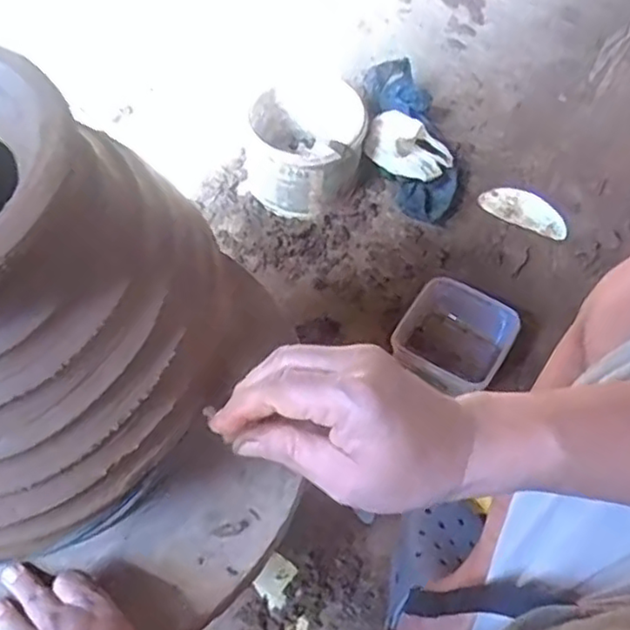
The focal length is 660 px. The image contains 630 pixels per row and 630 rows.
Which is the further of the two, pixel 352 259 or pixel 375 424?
pixel 352 259

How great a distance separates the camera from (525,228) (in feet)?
3.295

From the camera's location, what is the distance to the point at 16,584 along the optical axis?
0.501 metres

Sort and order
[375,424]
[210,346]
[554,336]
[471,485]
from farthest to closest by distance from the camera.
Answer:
[554,336] > [210,346] > [471,485] > [375,424]

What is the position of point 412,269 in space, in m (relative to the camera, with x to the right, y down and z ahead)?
(0.143, -0.067, 0.978)

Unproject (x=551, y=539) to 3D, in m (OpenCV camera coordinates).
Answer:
(0.189, 0.179, 0.531)

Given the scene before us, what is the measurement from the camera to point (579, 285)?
94.4cm

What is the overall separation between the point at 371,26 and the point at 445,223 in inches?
18.90

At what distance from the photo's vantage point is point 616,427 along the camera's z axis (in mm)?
358

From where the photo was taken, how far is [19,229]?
0.285 m

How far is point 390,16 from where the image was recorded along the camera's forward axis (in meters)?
1.232

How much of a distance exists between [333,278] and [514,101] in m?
0.465

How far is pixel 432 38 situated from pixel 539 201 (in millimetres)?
411

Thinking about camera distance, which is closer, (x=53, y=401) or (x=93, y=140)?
(x=53, y=401)

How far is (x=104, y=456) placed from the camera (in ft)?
1.180

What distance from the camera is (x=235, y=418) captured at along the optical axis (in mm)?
352

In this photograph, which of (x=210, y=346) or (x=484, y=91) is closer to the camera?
(x=210, y=346)

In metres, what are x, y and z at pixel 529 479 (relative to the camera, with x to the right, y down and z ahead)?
(0.117, 0.090, 0.363)

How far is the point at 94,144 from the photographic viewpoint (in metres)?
0.369

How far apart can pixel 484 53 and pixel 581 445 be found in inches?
40.60

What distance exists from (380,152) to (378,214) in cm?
9.6

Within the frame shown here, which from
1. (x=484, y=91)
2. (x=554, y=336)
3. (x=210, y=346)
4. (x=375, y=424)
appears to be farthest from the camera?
(x=484, y=91)

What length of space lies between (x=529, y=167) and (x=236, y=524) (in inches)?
30.62
